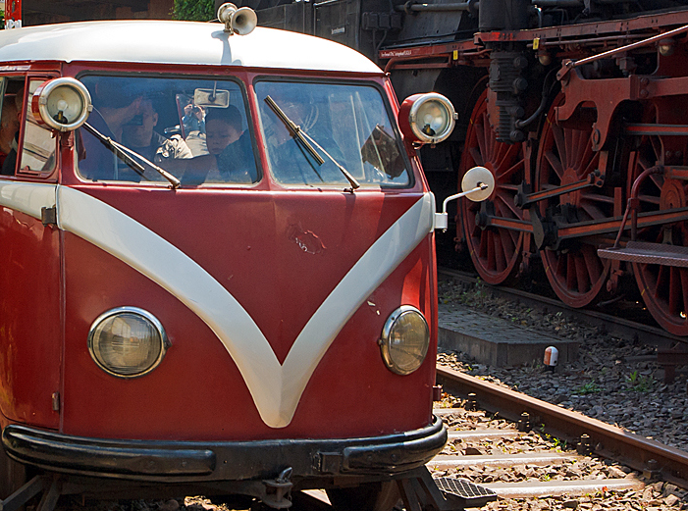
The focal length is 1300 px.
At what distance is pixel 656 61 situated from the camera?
10657mm

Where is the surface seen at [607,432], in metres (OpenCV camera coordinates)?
(1.40, 0.94, 7.11)

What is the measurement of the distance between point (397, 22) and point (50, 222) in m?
10.3

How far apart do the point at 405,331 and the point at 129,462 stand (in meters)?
1.19

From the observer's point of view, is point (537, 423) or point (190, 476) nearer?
point (190, 476)

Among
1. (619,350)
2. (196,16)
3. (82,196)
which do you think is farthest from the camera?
(196,16)

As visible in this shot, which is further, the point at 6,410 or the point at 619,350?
the point at 619,350

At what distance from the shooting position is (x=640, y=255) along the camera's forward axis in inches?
375

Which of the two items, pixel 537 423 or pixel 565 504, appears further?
pixel 537 423

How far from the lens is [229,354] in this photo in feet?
15.4

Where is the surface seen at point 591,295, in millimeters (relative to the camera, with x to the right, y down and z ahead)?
(2066, 335, 11099)

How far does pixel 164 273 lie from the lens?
4.60 meters

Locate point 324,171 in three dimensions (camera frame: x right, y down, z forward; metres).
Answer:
(-0.08, -0.33, 5.06)

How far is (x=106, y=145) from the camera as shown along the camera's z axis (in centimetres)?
477

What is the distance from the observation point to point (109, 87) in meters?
4.87

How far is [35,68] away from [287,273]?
50.0 inches

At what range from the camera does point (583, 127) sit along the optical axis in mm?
11529

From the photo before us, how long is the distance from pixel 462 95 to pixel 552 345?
15.2 ft

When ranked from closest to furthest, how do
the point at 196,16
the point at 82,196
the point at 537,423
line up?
1. the point at 82,196
2. the point at 537,423
3. the point at 196,16

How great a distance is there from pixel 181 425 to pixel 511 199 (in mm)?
8677

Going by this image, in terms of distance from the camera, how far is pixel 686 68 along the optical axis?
33.3ft

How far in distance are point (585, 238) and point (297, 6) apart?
6.38 m

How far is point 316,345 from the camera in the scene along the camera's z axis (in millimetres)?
4803
